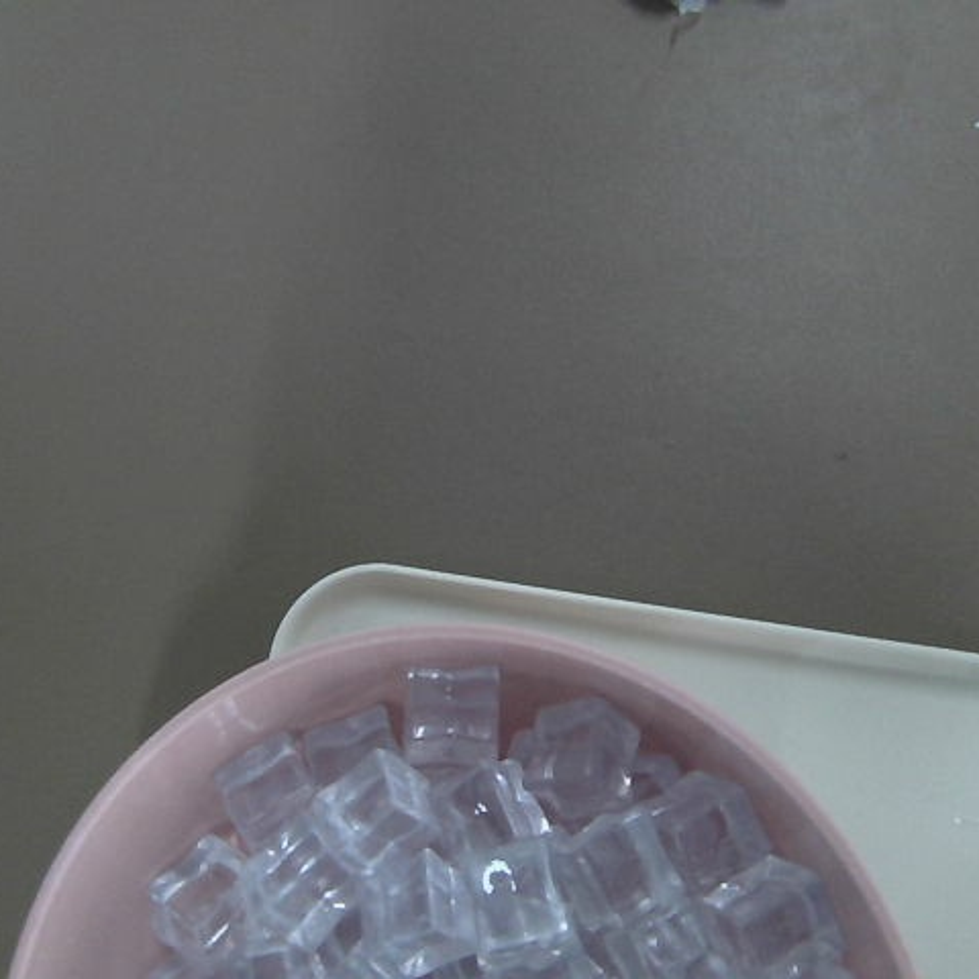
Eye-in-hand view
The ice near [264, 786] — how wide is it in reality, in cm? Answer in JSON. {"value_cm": 2.3}
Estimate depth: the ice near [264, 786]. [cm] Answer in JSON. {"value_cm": 25.1}
